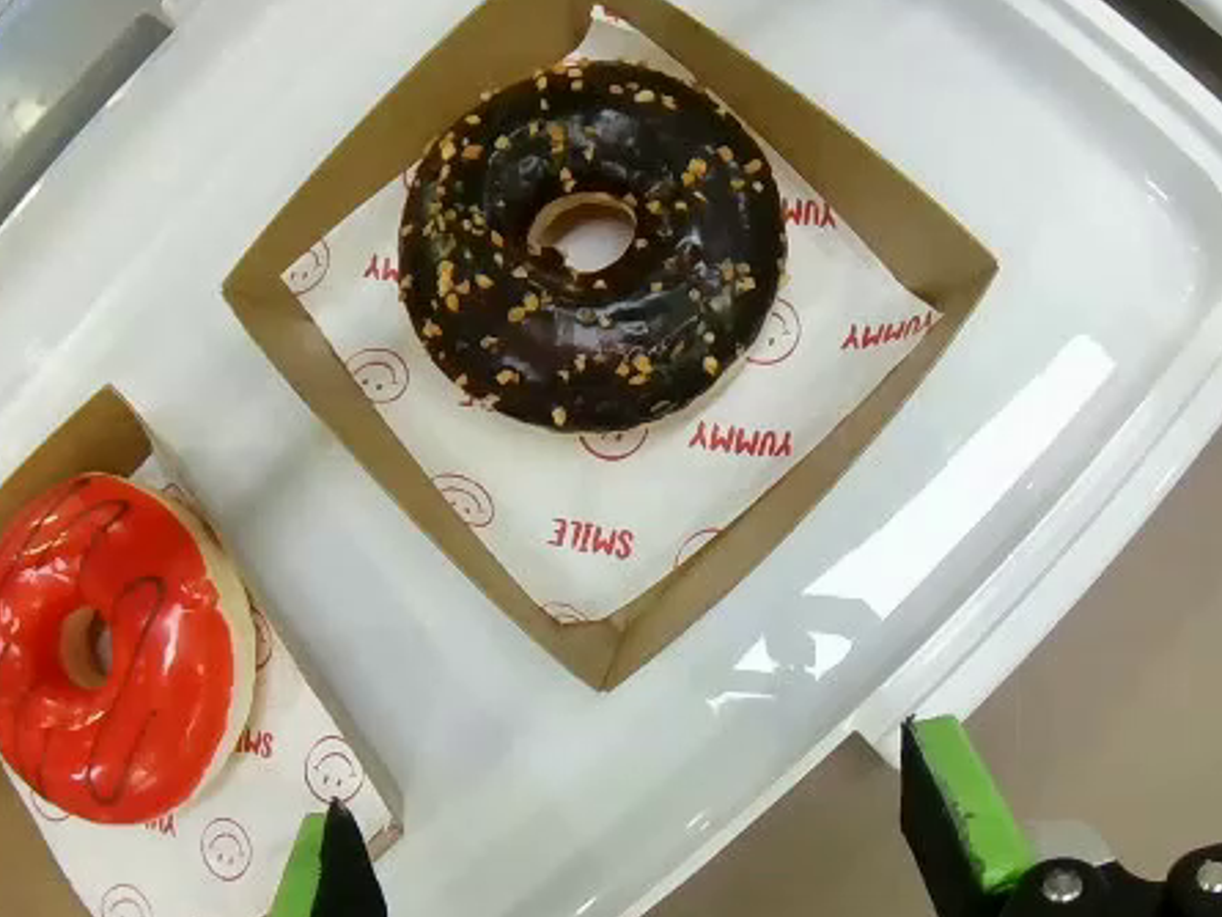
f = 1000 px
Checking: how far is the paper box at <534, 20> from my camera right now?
242mm

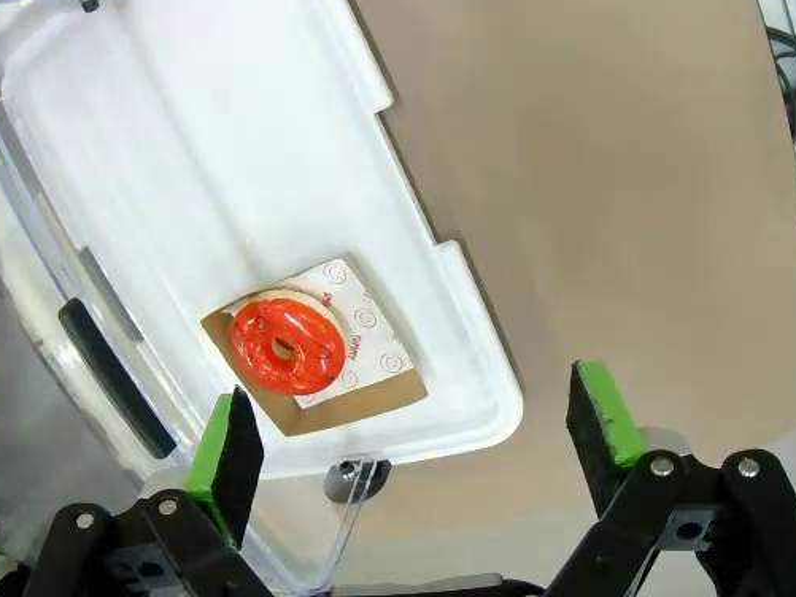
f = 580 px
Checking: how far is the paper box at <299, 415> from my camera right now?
476mm

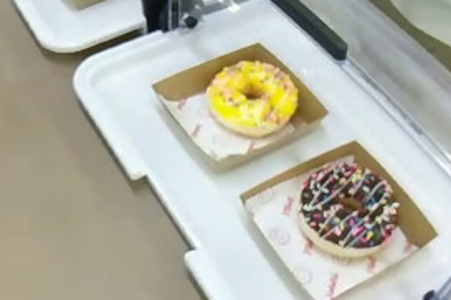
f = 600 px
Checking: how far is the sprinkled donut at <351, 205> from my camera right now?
527mm

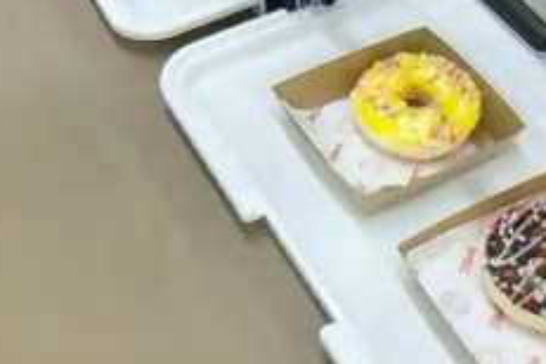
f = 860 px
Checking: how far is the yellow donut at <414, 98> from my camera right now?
623mm

